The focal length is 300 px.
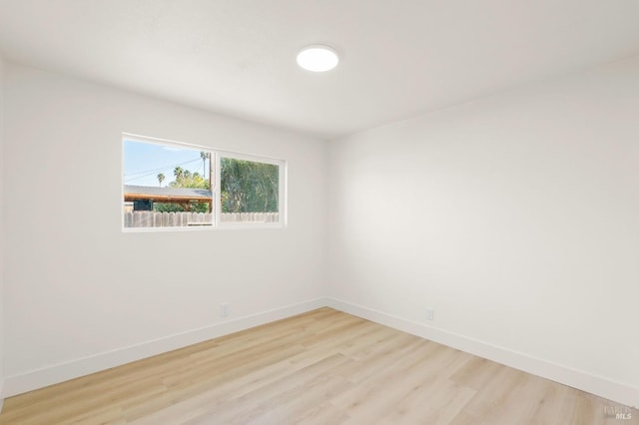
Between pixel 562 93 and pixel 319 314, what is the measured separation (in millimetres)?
3537

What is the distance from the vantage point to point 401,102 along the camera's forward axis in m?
3.07

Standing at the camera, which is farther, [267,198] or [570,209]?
[267,198]

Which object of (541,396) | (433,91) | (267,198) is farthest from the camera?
(267,198)

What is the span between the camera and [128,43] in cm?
200

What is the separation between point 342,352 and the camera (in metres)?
3.03

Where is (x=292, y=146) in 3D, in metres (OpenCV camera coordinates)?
(-0.37, -0.90, 4.13)

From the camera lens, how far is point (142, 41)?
1981 millimetres

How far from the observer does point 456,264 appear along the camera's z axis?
3.14 m

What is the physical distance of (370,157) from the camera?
4000mm

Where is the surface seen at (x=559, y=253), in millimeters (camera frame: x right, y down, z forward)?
(1980, 342, 2502)

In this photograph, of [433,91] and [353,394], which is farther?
[433,91]

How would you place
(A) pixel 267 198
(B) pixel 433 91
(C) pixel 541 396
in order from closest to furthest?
(C) pixel 541 396 < (B) pixel 433 91 < (A) pixel 267 198

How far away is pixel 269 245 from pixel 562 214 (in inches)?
119

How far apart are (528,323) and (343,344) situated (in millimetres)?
1720

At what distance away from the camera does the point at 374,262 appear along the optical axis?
3.95 m

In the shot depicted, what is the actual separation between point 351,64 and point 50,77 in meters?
2.39

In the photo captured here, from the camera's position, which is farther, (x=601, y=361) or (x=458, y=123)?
(x=458, y=123)

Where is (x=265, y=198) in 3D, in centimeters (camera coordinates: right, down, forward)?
(-72, -19, 400)

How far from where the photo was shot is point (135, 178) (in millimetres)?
2938

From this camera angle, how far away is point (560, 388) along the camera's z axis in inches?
94.0

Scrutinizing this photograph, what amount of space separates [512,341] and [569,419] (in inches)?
29.8

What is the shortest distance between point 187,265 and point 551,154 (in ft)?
11.6
